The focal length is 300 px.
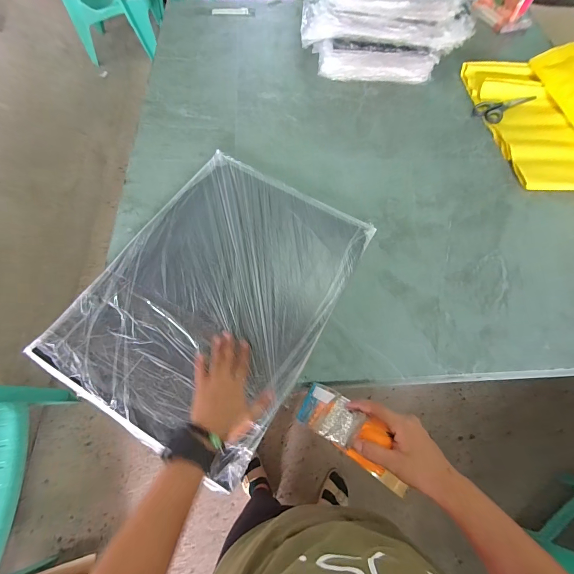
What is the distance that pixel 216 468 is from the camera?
0.416 metres

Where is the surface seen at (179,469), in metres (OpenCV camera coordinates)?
(-0.126, 0.215, 0.347)

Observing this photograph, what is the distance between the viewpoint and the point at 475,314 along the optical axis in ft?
1.766

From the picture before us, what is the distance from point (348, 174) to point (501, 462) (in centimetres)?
130.8

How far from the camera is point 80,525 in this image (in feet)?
3.508

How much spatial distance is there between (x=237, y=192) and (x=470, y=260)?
1.603 feet

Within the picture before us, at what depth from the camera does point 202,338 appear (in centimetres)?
48.1

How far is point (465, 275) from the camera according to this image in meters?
0.570

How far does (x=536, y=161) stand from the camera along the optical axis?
2.215ft

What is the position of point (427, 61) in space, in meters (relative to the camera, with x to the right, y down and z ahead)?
(0.366, -0.588, 0.770)

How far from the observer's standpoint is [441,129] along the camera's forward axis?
74.9cm

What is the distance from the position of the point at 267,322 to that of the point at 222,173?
343 mm

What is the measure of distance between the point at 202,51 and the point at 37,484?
1.582 meters

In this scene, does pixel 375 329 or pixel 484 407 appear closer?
pixel 375 329

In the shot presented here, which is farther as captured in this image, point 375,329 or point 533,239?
point 533,239

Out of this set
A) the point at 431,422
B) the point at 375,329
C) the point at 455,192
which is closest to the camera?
the point at 375,329

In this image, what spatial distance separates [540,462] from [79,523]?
1.796 m

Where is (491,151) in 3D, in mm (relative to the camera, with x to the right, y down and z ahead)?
(493, -327, 713)

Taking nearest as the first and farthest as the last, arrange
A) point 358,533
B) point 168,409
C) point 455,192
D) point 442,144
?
1. point 358,533
2. point 168,409
3. point 455,192
4. point 442,144

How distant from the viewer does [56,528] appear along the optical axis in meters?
1.055

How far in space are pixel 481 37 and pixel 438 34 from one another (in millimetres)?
483

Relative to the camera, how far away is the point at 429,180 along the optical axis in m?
0.663

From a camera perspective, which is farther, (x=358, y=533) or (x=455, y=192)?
(x=455, y=192)
